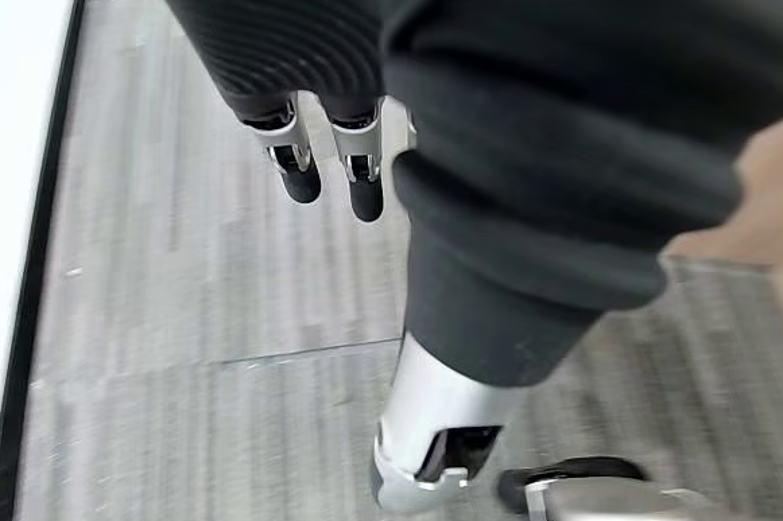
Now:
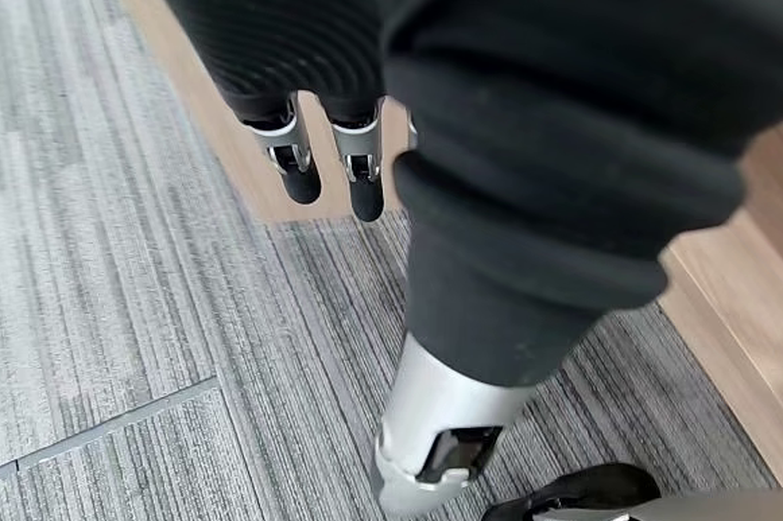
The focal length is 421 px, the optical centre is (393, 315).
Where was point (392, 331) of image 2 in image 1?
hidden
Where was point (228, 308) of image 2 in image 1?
hidden
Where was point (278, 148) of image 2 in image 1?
on the gripper
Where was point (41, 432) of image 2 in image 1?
[289, 342]
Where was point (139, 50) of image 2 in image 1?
hidden
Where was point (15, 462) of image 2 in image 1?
[269, 358]
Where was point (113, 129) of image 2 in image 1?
hidden
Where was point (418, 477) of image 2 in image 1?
on the gripper
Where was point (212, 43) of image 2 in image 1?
on the gripper
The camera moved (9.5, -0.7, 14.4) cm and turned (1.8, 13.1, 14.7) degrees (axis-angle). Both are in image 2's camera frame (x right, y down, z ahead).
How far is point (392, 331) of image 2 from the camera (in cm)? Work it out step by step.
Match in image 1: hidden, so can't triangulate
Depth ≈ 49.8 cm
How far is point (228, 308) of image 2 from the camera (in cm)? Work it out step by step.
Match in image 1: hidden, so can't triangulate
Depth ≈ 50.5 cm
